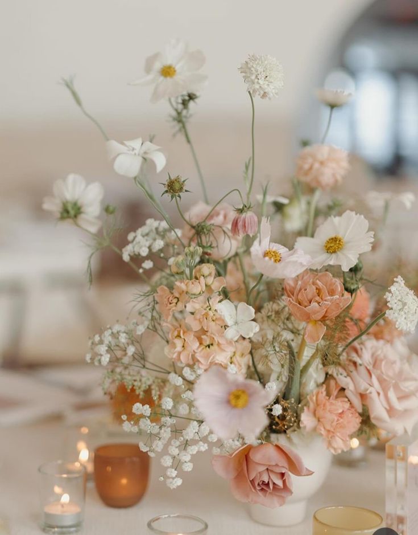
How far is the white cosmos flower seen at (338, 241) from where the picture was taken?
111.9 centimeters

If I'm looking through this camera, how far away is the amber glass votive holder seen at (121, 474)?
123.4 centimeters

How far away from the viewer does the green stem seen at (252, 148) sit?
110.2 centimeters

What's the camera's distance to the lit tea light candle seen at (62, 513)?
117.4 centimeters

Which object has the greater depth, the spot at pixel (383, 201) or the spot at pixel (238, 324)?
the spot at pixel (383, 201)

